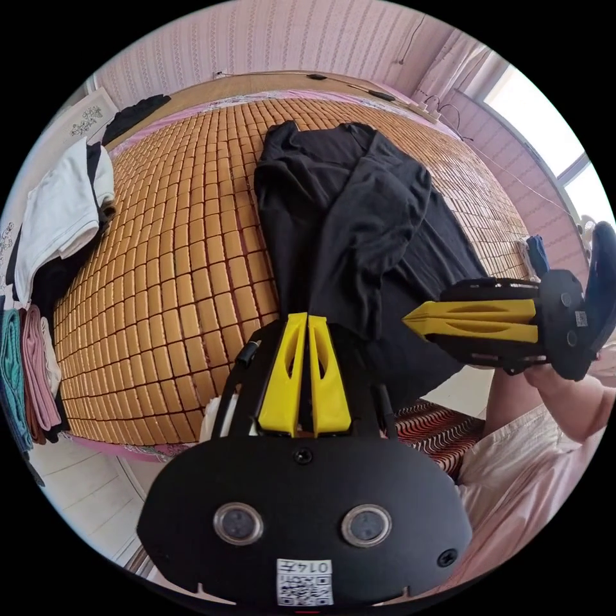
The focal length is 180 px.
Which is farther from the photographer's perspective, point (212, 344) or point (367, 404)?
point (212, 344)

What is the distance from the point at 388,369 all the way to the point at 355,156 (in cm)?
36.1

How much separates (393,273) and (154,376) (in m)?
0.309

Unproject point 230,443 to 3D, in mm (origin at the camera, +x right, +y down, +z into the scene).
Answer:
(-27, 42, 47)

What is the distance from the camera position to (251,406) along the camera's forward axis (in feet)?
0.209

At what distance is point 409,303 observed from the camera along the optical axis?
20.3cm

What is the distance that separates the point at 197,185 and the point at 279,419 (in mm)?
320

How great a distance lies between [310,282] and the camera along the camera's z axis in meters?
0.182

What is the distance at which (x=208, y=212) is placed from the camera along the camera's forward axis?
19.4 cm

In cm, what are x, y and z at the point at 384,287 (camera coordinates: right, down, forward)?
(8.7, -3.3, 20.2)

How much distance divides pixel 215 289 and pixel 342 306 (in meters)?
0.139

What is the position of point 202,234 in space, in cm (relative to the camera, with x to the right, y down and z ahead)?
(-13.4, -10.0, 18.7)

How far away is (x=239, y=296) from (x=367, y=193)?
0.700 feet

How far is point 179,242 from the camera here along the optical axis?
0.593 feet

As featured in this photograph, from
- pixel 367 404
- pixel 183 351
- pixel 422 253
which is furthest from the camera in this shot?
pixel 422 253

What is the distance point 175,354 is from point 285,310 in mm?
131

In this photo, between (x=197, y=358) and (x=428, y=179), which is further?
(x=428, y=179)

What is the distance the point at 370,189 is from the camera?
0.679ft

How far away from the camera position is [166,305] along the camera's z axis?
0.548 feet

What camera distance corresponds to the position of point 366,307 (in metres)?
0.193

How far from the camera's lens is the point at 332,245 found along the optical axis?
193 millimetres

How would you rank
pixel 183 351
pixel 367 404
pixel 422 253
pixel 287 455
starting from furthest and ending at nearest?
pixel 422 253, pixel 183 351, pixel 367 404, pixel 287 455

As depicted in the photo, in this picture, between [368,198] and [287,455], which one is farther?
[368,198]
